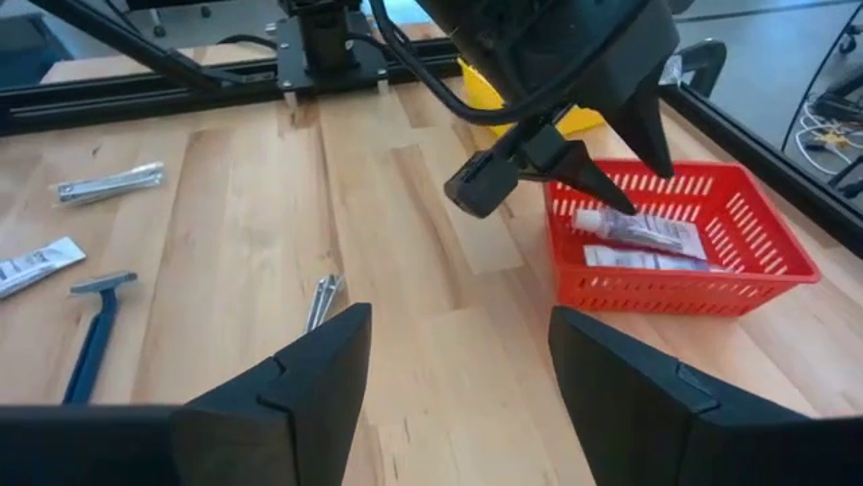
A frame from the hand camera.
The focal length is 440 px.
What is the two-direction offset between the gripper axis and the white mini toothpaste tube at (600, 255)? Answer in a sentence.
It's 0.118 m right and 0.066 m down.
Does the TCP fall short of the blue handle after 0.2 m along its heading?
no
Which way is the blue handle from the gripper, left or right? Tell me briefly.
Left, as far as I can tell.
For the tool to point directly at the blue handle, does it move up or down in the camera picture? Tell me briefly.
Down, toward the blue handle.
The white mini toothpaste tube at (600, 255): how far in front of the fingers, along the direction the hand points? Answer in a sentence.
That'd be 0.207 m.
